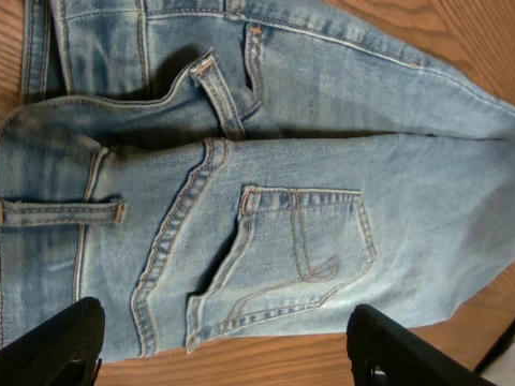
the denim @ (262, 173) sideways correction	right 2.2 cm
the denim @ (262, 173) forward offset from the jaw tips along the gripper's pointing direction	13.2 cm
